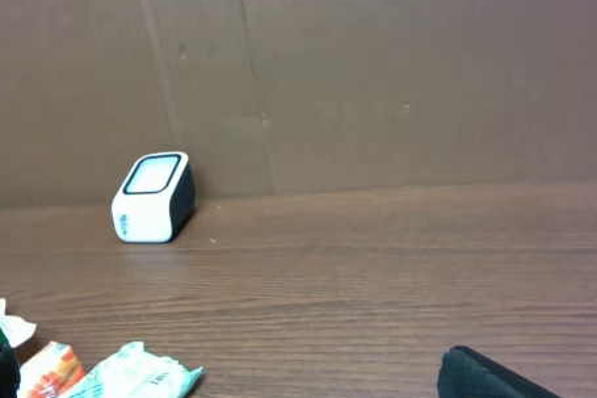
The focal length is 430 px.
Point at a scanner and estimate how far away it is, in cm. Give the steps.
Position in the image: (154, 196)
Opposite edges: (114, 197), (196, 197)
Size in the image = 196 - 114 = 82 px
Actual size: about 11.6 cm
Distance from the camera = focal length * actual size / size in the image = 430 * 11.6 / 82 = 60.8 cm
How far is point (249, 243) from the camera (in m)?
0.534
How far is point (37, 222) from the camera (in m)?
0.742
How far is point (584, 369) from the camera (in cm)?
28.8
